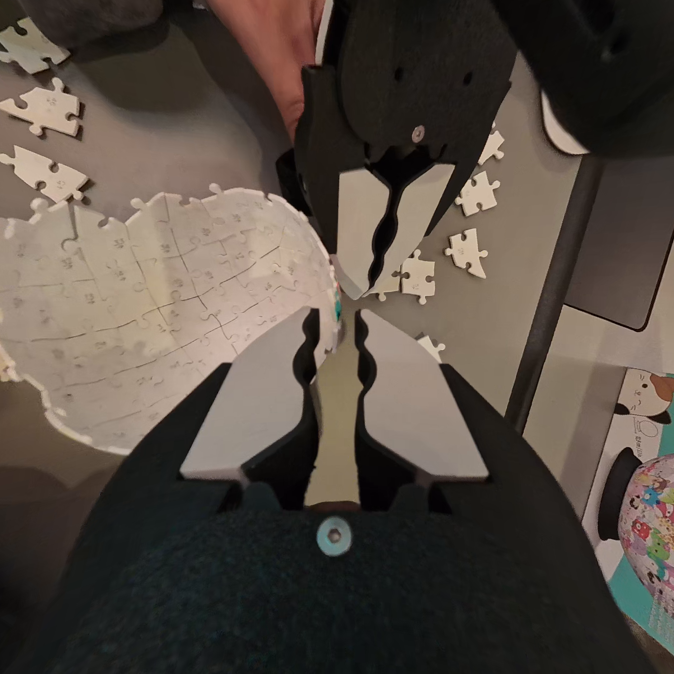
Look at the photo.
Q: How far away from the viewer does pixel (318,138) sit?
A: about 10.5 centimeters
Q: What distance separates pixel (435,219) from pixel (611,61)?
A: about 11.8 centimeters
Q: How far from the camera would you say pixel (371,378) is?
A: about 9.0 centimeters
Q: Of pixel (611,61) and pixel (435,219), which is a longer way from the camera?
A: pixel (435,219)
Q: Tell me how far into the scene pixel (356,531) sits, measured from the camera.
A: about 5.0 centimeters
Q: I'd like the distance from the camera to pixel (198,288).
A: about 18.0 centimeters
